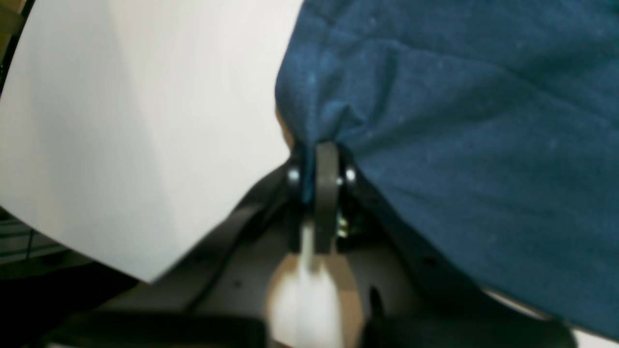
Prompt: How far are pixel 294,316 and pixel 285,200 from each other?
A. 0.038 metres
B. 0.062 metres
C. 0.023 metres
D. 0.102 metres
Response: B

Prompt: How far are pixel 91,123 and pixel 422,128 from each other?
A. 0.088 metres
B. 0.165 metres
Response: B

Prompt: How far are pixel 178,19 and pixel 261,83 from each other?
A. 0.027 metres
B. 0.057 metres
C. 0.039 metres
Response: B

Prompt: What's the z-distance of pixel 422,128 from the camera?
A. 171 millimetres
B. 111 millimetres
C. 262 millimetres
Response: B

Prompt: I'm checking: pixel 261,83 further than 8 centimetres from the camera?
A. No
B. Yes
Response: B

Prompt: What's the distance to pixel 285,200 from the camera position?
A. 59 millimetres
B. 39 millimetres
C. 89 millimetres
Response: C

